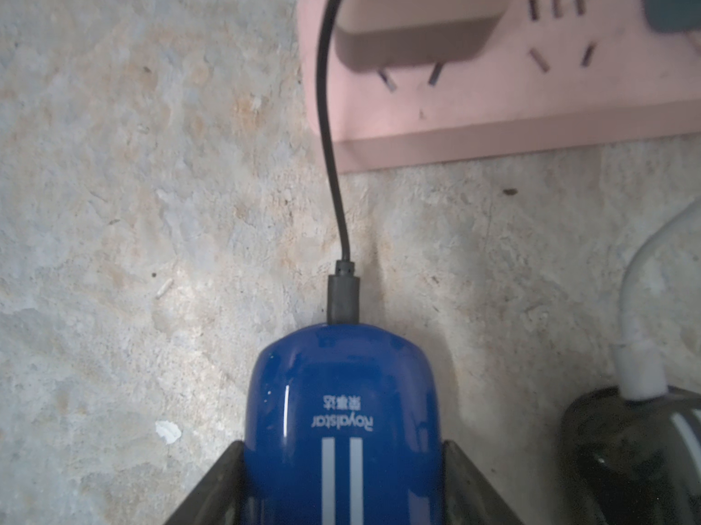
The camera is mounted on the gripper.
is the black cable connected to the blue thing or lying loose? it's connected, with its end plugged into the top of the blue thing.
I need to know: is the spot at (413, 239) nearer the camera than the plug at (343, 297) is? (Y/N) N
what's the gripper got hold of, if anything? it looks to be gripping a shiny blue device with two pale stripes, with a finger on each side.
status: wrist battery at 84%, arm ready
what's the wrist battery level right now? 84%
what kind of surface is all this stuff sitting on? a rough, worn grey concrete-like floor
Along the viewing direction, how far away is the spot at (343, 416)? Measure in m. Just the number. 0.071
